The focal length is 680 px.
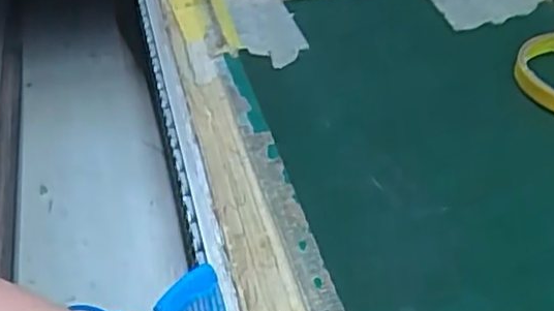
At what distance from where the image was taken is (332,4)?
18.86 inches

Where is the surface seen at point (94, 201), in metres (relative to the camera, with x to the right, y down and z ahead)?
(-0.136, 0.035, 0.500)

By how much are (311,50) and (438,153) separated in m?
0.120

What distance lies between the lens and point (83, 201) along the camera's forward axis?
50.0 cm

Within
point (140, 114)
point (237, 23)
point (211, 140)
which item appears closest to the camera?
point (211, 140)

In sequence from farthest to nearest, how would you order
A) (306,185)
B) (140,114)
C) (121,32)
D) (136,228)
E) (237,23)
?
(121,32) > (140,114) > (136,228) > (237,23) > (306,185)

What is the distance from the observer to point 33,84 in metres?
0.636

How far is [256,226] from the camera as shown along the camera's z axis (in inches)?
12.03

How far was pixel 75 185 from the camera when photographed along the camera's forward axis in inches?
20.16

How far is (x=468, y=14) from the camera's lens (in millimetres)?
458

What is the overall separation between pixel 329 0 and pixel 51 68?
12.28 inches

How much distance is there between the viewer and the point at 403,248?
0.302 m

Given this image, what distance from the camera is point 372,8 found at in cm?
47.0

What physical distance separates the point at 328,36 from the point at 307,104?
8.8cm

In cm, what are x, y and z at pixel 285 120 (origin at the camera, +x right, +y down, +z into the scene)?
(0.5, -1.9, 36.1)

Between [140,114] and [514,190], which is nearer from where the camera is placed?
[514,190]

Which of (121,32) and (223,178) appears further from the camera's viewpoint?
(121,32)

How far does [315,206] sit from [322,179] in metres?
0.018

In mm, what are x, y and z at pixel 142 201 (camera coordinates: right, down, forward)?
(-102, 35, 508)

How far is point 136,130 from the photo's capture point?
1.902 feet

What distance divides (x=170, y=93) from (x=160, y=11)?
3.62 inches

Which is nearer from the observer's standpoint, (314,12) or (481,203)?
(481,203)

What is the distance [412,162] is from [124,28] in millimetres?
424
